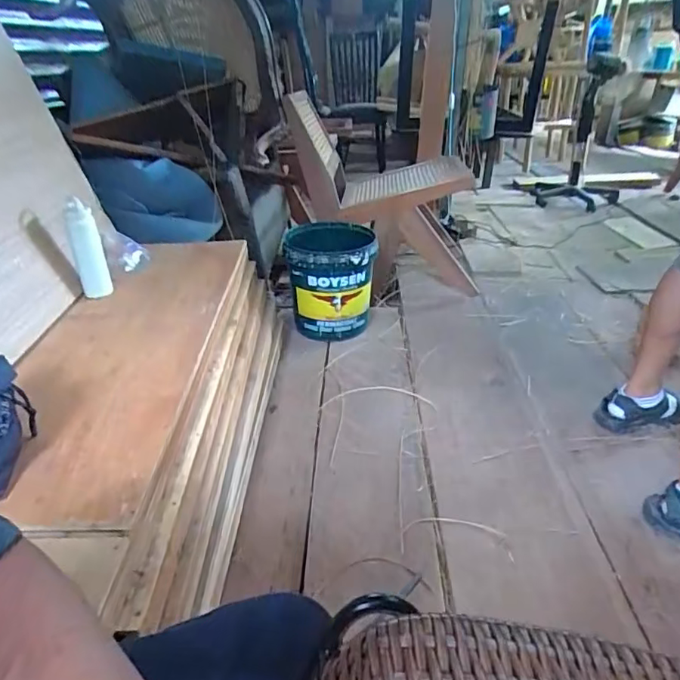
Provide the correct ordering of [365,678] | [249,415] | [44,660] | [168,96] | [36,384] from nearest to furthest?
1. [44,660]
2. [365,678]
3. [36,384]
4. [249,415]
5. [168,96]

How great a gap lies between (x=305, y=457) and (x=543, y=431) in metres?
0.589

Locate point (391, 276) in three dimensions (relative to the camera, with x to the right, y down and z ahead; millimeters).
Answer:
(216, -266, 2222)

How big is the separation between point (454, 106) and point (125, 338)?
2077 millimetres

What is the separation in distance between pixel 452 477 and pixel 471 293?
1.015 metres

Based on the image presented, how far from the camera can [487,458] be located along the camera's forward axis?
1254mm

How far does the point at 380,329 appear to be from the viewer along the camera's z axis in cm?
185.6

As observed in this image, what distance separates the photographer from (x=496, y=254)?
2.493 metres

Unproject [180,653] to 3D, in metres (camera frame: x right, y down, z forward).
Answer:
(-0.124, 0.244, 0.414)

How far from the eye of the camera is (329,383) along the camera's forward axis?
1.563 meters

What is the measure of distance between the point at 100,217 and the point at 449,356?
42.97 inches

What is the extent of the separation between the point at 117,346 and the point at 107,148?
29.83 inches

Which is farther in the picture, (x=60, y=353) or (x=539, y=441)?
(x=539, y=441)

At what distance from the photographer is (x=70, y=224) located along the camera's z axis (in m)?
1.271

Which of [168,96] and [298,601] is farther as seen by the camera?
[168,96]

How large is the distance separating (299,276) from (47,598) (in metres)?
1.431

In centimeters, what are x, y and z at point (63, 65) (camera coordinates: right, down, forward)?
(-85.1, -84.6, 164.4)

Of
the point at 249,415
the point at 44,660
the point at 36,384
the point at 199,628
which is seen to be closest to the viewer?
the point at 44,660

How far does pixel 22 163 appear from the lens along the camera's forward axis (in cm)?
131.0

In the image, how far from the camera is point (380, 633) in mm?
321

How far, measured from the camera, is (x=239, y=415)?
3.982ft

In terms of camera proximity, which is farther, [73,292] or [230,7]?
[230,7]

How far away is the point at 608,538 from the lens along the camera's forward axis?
105.0 centimetres
